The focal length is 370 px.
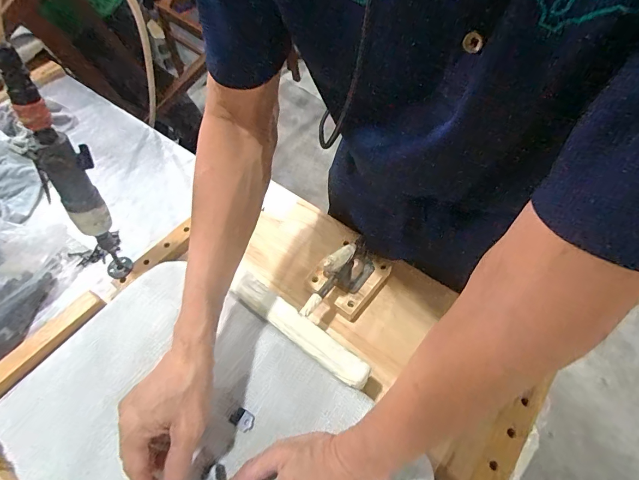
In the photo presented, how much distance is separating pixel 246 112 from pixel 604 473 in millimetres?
1370

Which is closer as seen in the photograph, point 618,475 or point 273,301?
point 273,301

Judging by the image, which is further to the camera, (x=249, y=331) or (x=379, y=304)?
(x=379, y=304)

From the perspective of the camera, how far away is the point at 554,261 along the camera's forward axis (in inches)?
6.85

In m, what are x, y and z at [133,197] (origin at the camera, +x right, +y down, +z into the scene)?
(-0.333, -0.076, 0.669)

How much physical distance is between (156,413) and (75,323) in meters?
0.225

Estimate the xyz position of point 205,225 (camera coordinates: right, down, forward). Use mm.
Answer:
(-110, -15, 361)

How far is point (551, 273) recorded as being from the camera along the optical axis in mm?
176

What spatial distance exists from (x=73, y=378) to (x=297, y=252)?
32.2 centimetres

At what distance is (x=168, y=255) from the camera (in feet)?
1.855

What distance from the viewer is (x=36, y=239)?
1.979ft

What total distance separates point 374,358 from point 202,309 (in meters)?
0.246

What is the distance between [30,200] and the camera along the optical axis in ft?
2.174

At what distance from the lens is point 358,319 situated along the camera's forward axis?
1.699ft

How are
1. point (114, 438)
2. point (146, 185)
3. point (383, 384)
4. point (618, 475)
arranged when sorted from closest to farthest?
point (114, 438) → point (383, 384) → point (146, 185) → point (618, 475)

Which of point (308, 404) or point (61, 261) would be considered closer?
point (308, 404)

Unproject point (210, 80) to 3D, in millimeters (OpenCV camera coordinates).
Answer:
(-102, -149, 349)

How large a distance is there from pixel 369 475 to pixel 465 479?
5.83 inches

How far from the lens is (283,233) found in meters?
0.617

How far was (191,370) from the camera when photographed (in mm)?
335

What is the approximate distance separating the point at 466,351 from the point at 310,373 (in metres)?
0.237

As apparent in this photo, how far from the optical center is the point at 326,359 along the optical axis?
417 mm

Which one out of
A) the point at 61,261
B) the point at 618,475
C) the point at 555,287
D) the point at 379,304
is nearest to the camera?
the point at 555,287
